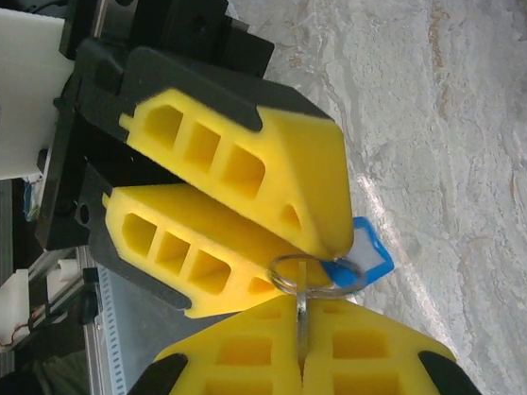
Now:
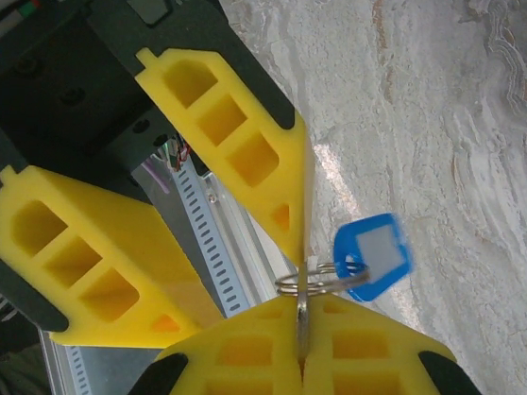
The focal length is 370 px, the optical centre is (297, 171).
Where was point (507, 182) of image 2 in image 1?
out of view
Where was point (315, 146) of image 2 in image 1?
[367, 163]
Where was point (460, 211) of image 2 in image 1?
[520, 232]
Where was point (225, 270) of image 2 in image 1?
hidden
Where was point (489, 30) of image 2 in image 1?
out of view
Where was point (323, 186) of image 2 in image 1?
[373, 203]
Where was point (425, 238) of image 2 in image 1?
[480, 259]
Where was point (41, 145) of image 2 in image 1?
moved
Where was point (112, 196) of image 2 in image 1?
moved
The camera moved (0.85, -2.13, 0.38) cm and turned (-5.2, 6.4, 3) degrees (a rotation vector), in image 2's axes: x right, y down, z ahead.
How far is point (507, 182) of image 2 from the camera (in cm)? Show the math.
In image 1: out of view, so can't triangulate
Depth by eye ≈ 29.6 cm
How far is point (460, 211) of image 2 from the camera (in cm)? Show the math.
In image 1: (520, 232)
Lens distortion: small
Without the rotation = (520, 232) rotated by (5.2, -6.4, -3) degrees = (467, 186)
Disparity in y = 186 − 211 = -25 px
Pixels from centre = 186 − 171 = 15 px
Depth = (focal length × move down − pixels from centre × move ahead) ÷ disparity = (370 × (-2.13) − 15 × 0.38) ÷ (-25) = (-788.1 − 5.7) ÷ (-25) = -793.8 ÷ (-25) = 31.8 cm
